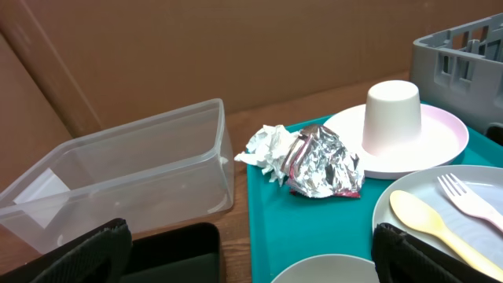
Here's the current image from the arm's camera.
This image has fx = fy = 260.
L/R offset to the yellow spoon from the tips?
16.1 centimetres right.
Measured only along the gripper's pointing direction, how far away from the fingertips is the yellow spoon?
Around 12.5 centimetres.
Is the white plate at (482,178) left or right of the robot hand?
Right.
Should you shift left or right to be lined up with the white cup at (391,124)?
Right.
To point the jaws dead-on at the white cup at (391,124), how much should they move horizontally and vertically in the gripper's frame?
17.3 centimetres right and 4.7 centimetres down.
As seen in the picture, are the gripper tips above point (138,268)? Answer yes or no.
Yes.
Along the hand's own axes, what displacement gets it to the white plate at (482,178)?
23.7 centimetres right, 7.5 centimetres down and 14.7 centimetres forward.
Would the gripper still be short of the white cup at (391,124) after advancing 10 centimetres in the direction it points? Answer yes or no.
Yes.
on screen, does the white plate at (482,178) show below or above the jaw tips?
Above.
